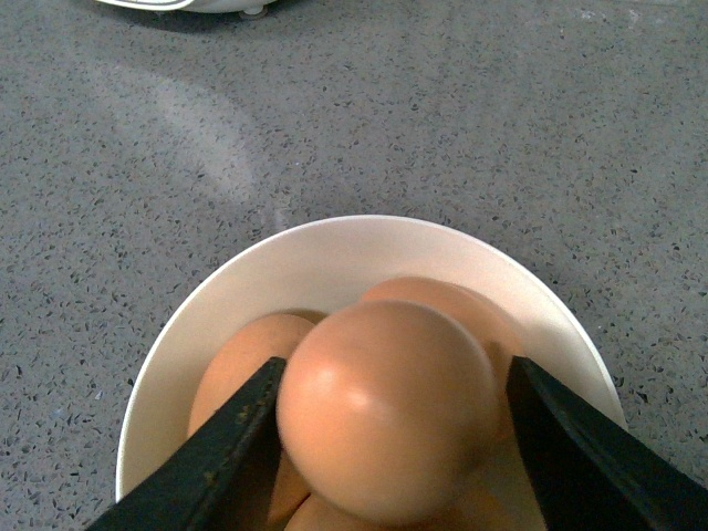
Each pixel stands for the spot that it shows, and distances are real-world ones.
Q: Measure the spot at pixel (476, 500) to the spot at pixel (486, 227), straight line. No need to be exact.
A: approx. 12 centimetres
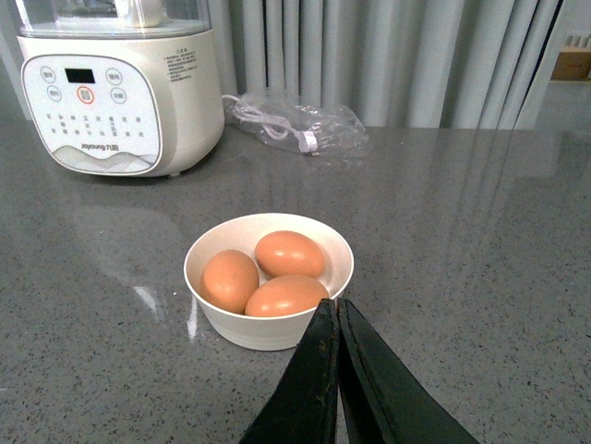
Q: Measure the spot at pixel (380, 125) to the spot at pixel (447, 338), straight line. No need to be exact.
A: approx. 51 centimetres
